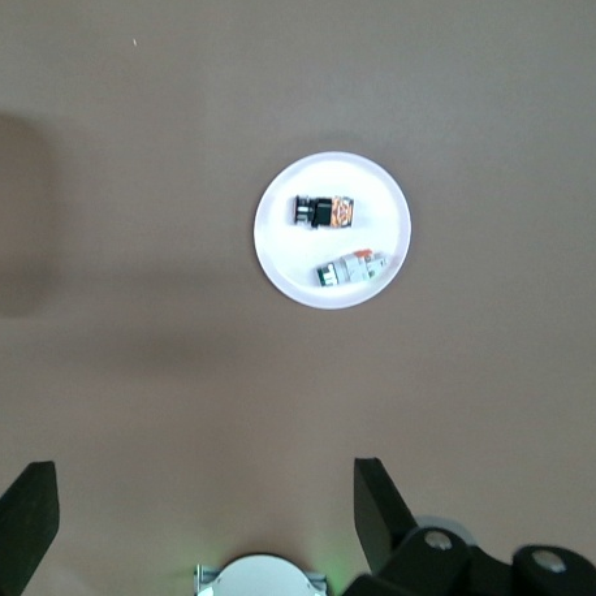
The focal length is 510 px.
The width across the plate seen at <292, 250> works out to 19 cm.
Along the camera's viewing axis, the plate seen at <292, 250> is 62 cm out.
